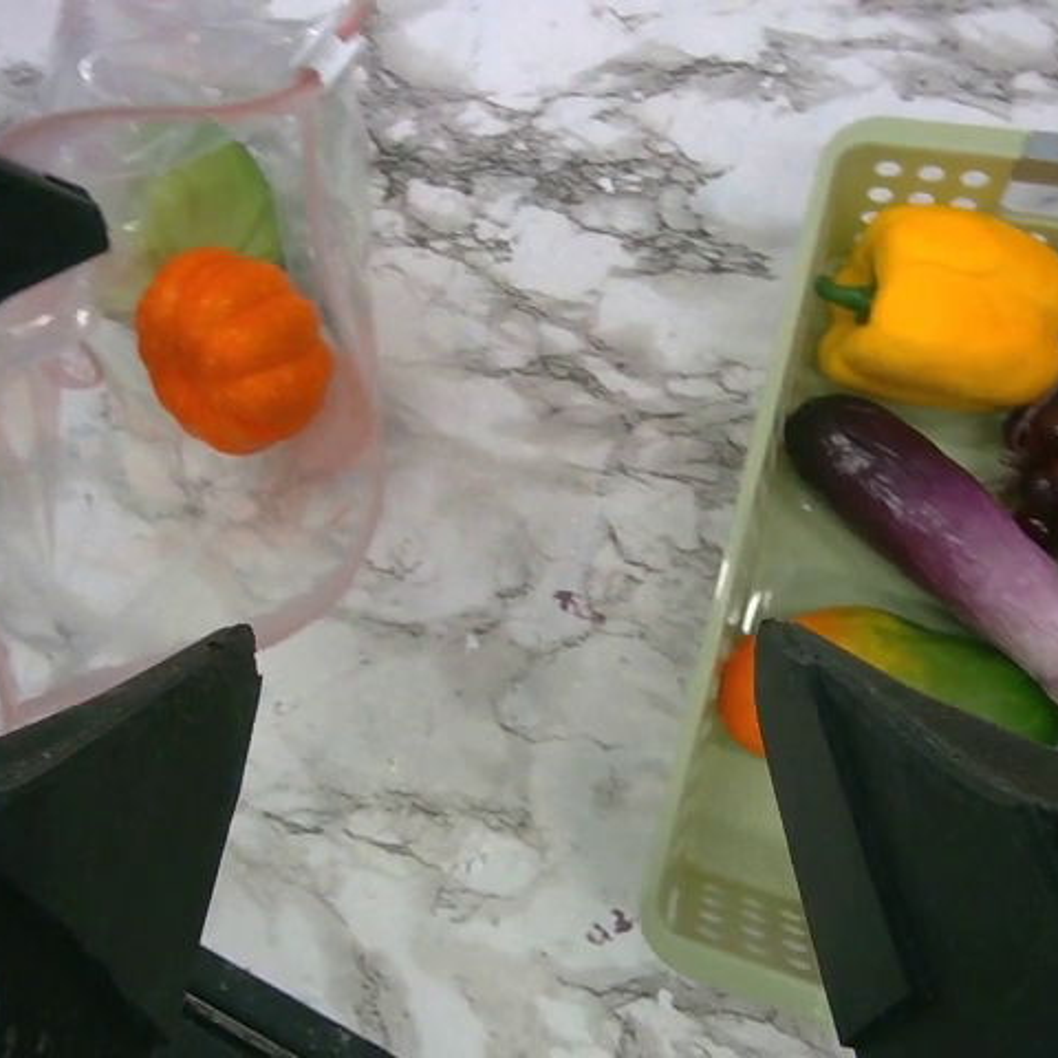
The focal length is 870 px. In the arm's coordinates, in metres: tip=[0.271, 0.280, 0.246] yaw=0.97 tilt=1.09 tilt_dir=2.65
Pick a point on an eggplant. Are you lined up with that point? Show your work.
Eggplant: pixel (880, 474)
Going straight down, the gripper lands at: (648, 689)
Error right in the picture ≈ 0.093 m
Error up in the picture ≈ 0.072 m
Picture right, in the arm's axes = (cos(yaw), sin(yaw)) = (cos(0.97), sin(0.97)) = (0.565, 0.825)
Picture up, in the arm's axes = (-sin(yaw), cos(yaw)) = (-0.825, 0.565)
Move = error right · picture right + error up · picture up = 0.093 · (0.565, 0.825) + 0.072 · (-0.825, 0.565) = (-0.007, 0.117) m
New position = tip + move = (0.271, 0.280) + (-0.007, 0.117) = (0.264, 0.397) m
Length of the move = √((-0.007)² + 0.117²) = 0.117 m
Lined up (within 0.02 m)? 0.117 ≥ 0.02, so no
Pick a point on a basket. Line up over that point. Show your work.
Basket: pixel (724, 915)
Going straight down, the gripper lands at: (648, 689)
Error right in the picture ≈ 0.028 m
Error up in the picture ≈ -0.080 m
Picture right, in the arm's axes = (cos(yaw), sin(yaw)) = (cos(0.97), sin(0.97)) = (0.565, 0.825)
Picture up, in the arm's axes = (-sin(yaw), cos(yaw)) = (-0.825, 0.565)
Move = error right · picture right + error up · picture up = 0.028 · (0.565, 0.825) + (-0.080) · (-0.825, 0.565) = (0.082, -0.022) m
New position = tip + move = (0.271, 0.280) + (0.082, -0.022) = (0.353, 0.258) m
Length of the move = √(0.082² + (-0.022)²) = 0.085 m
Lined up before moving (within 0.02 m)? 0.085 ≥ 0.02, so no
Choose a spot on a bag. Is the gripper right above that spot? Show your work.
Bag: pixel (91, 534)
Going straight down, the gripper lands at: (648, 689)
Error right in the picture ≈ -0.279 m
Error up in the picture ≈ 0.084 m
Picture right, in the arm's axes = (cos(yaw), sin(yaw)) = (cos(0.97), sin(0.97)) = (0.565, 0.825)
Picture up, in the arm's axes = (-sin(yaw), cos(yaw)) = (-0.825, 0.565)
Move = error right · picture right + error up · picture up = -0.279 · (0.565, 0.825) + 0.084 · (-0.825, 0.565) = (-0.227, -0.183) m
New position = tip + move = (0.271, 0.280) + (-0.227, -0.183) = (0.044, 0.097) m
Length of the move = √((-0.227)² + (-0.183)²) = 0.292 m
Lined up (within 0.02 m)? 0.292 ≥ 0.02, so no
